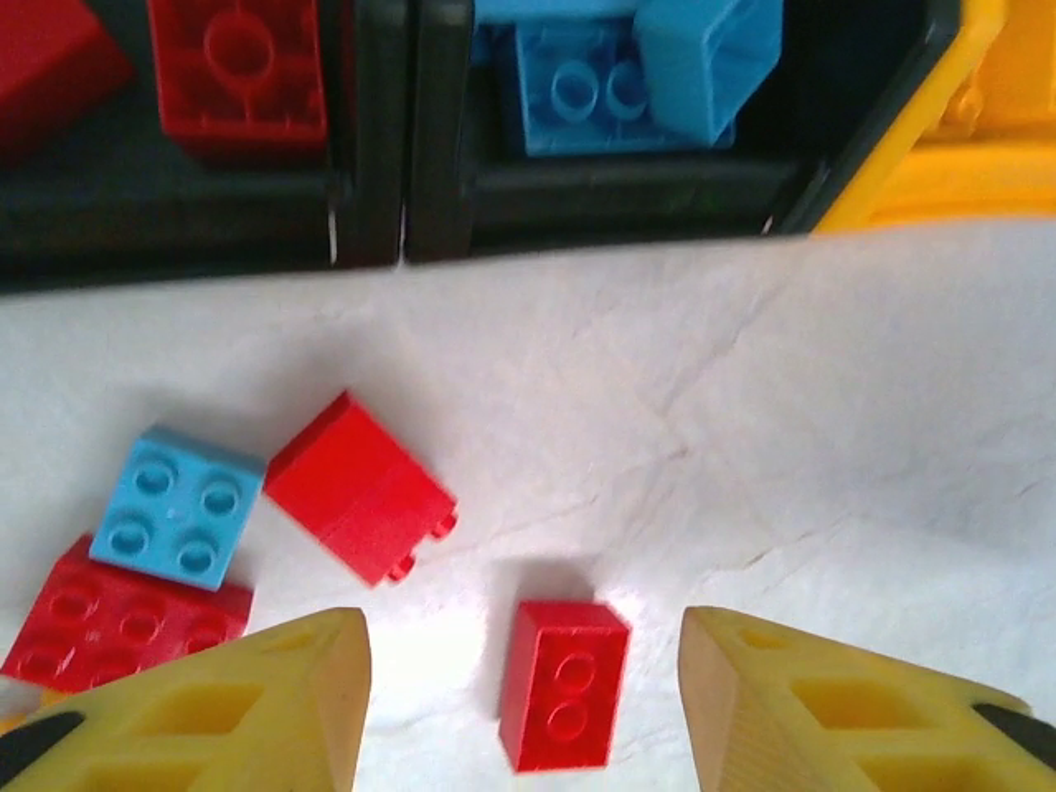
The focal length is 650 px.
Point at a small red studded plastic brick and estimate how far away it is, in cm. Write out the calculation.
Position in the image: (561, 683)
Endpoints: (503, 680), (618, 696)
Size in the image = sqrt((618 - 503)^2 + (696 - 680)^2) = 116 px
Actual size ≈ 3.7 cm
Depth = focal length * actual size / size in the image = 650 * 3.7 / 116 = 20.7 cm
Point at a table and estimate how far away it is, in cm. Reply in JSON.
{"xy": [792, 429], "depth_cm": 23.8}
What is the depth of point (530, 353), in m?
0.204
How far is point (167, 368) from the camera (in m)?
0.174
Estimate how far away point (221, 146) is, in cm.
13.7
